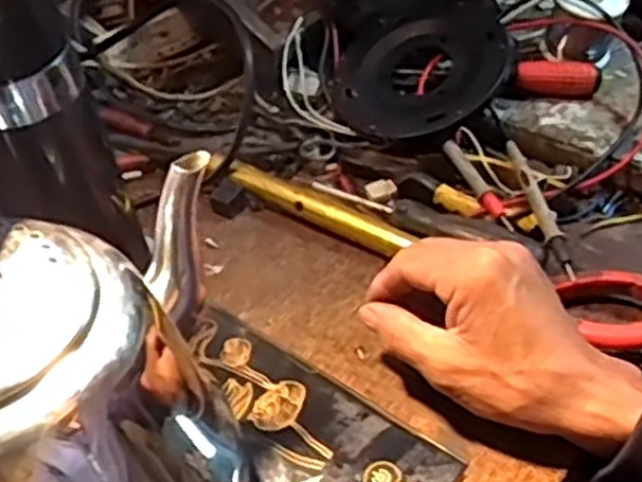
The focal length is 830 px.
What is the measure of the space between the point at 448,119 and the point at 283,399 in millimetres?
238

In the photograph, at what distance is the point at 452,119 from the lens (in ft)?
1.793

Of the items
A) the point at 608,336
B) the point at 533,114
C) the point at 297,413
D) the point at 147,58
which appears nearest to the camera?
the point at 297,413

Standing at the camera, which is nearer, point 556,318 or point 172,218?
point 172,218

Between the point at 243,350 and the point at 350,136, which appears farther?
the point at 350,136

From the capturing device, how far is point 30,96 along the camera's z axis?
338 mm

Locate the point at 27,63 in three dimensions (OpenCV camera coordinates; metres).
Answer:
(-0.113, -0.069, 0.332)

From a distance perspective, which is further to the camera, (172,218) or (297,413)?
(297,413)

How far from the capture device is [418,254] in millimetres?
424

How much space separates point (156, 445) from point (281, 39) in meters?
0.357

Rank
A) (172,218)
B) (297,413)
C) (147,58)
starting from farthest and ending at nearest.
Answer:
(147,58)
(297,413)
(172,218)

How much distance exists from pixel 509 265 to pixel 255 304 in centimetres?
17.4

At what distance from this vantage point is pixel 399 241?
0.514 meters

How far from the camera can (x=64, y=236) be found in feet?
0.934

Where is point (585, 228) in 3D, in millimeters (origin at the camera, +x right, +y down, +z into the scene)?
(172, -8, 530)

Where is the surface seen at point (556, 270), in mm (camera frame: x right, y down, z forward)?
(141, 18, 487)

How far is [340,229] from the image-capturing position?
0.536 m

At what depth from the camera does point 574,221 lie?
53.5 centimetres

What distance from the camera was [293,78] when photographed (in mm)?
640

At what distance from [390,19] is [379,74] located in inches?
1.92

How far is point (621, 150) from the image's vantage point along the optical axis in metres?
0.532

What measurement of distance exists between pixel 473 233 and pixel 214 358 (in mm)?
176

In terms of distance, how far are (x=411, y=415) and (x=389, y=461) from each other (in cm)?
7.3
